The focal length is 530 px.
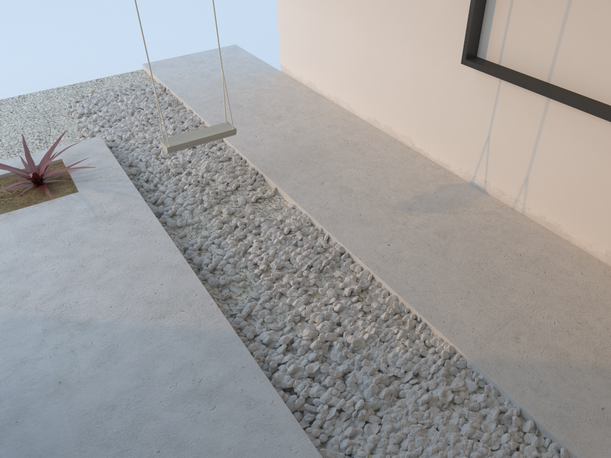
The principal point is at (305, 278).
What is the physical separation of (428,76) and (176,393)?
2589 mm

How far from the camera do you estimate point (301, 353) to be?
2.43 meters

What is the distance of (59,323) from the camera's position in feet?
8.27

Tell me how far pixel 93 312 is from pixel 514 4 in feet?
8.66

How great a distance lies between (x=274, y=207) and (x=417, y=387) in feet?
5.33

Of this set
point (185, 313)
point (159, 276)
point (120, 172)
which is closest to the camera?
point (185, 313)

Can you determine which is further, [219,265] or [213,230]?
[213,230]

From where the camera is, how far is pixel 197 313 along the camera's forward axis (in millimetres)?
2542

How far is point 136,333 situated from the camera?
8.06ft

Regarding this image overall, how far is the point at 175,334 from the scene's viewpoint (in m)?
2.44

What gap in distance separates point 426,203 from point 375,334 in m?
1.18

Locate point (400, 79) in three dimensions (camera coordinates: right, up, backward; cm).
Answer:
(67, 141, -371)

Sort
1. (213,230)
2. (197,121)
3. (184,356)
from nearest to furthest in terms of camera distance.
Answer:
(184,356)
(213,230)
(197,121)

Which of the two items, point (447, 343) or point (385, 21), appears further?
point (385, 21)

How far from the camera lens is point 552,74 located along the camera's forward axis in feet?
8.75

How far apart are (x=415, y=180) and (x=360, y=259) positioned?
0.94 meters

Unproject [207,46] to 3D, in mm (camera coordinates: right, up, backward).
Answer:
(-1506, 3592, -8131)

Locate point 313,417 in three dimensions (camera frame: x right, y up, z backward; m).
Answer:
(0.03, -0.57, -2.18)

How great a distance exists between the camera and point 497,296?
2.65 metres

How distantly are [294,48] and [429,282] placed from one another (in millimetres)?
3072

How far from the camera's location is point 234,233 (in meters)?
3.23

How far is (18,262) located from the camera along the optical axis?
9.51ft
